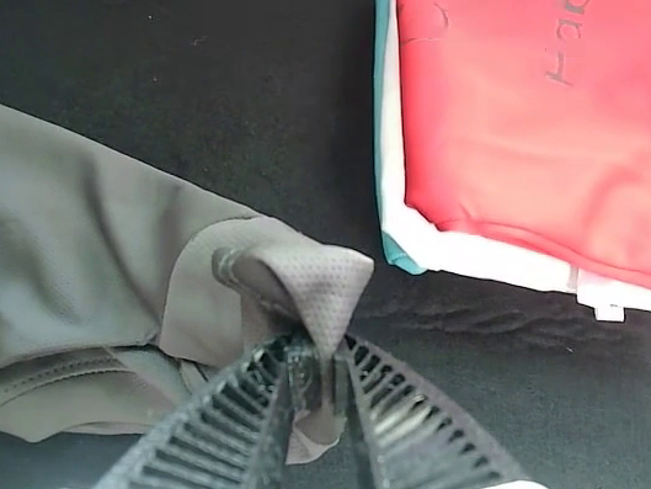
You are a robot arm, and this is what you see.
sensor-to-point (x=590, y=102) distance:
0.24 metres.
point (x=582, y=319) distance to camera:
0.26 metres.
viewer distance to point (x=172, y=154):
0.25 metres.
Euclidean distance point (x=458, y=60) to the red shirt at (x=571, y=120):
0.05 metres.
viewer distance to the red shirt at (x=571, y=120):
0.23 metres.
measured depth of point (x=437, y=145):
0.20 metres.
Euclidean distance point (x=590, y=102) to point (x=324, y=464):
0.19 metres.
